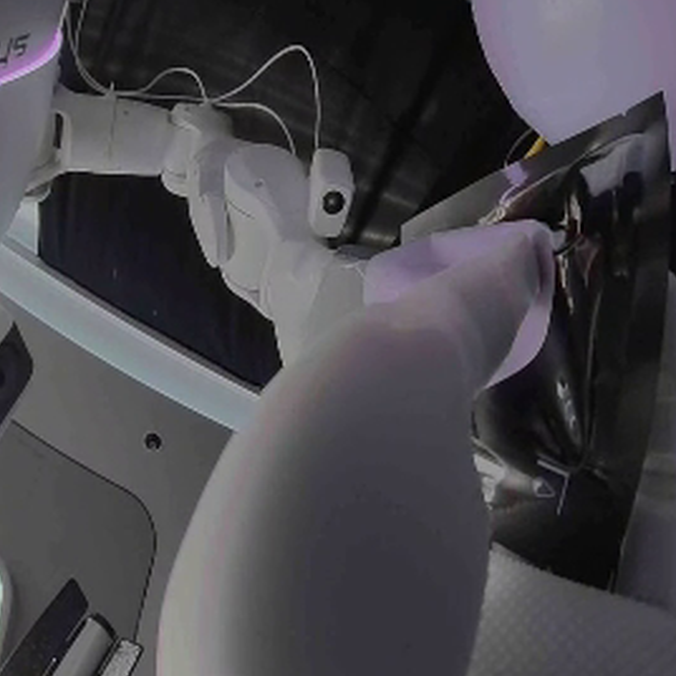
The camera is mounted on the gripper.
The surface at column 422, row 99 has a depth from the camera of 110.5 cm.
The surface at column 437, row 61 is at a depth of 102.9 cm.
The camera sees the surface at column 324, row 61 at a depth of 107.7 cm.
